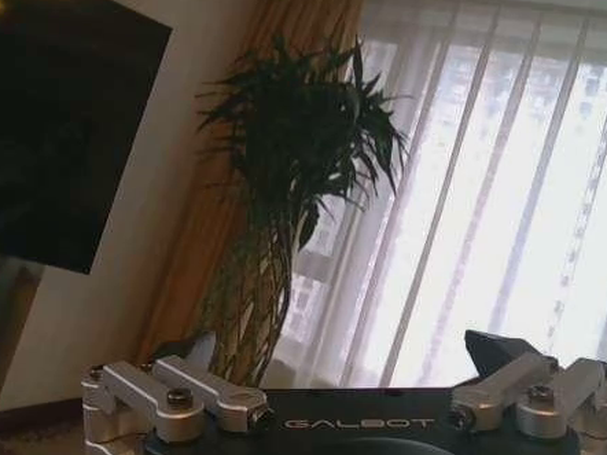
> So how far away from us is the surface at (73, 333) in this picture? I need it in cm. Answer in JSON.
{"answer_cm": 222.6}
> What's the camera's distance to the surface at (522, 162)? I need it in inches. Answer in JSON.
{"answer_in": 88.7}
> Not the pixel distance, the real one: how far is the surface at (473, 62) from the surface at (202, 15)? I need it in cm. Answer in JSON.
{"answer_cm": 122.5}
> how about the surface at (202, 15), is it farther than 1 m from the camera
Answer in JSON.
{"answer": true}
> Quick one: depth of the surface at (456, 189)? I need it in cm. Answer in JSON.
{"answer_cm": 233.6}
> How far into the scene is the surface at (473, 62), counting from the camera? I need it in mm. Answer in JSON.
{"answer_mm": 2403}
